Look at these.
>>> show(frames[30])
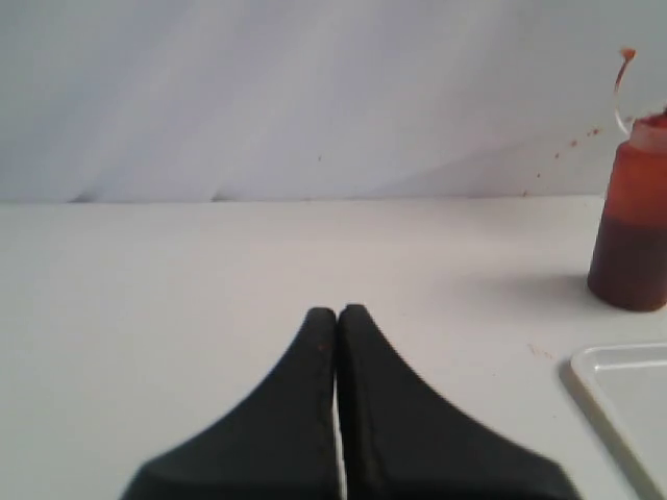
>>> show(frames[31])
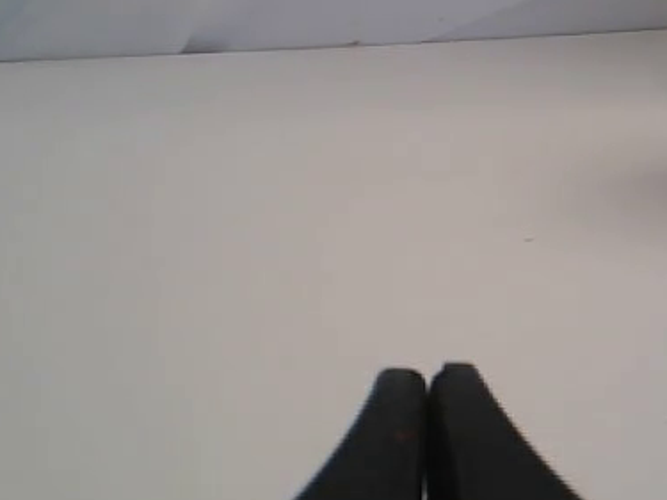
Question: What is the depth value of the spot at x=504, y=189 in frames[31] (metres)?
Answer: ~0.49 m.

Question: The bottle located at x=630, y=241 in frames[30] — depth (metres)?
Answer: ~0.45 m.

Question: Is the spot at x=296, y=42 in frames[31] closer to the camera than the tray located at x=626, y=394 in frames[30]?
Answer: No.

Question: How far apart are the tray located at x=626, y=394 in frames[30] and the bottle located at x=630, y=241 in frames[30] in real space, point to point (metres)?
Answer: ~0.14 m.

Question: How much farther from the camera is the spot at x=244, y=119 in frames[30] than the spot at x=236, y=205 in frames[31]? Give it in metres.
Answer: 0.15 m.

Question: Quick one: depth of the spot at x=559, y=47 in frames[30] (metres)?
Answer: ~0.61 m.

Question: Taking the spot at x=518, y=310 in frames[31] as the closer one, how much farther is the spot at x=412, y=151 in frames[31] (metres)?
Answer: ~0.13 m.

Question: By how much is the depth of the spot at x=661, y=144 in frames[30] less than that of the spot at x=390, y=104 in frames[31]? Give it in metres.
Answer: 0.17 m.

